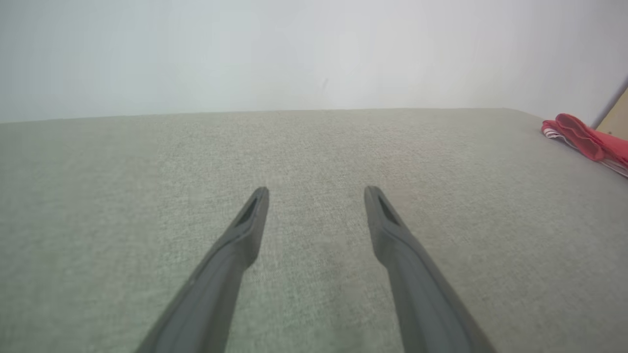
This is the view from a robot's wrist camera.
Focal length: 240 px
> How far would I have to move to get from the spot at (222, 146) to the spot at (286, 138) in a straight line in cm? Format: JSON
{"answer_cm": 6.2}
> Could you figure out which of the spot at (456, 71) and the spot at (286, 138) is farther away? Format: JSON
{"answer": "spot at (456, 71)"}
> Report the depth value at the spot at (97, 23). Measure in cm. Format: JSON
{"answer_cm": 33.3}
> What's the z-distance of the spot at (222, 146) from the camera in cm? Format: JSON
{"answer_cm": 22.0}
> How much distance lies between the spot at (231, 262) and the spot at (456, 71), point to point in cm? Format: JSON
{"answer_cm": 71.1}
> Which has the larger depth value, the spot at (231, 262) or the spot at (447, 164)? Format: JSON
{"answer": "spot at (447, 164)"}
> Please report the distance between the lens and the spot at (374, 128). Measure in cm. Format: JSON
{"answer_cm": 29.1}
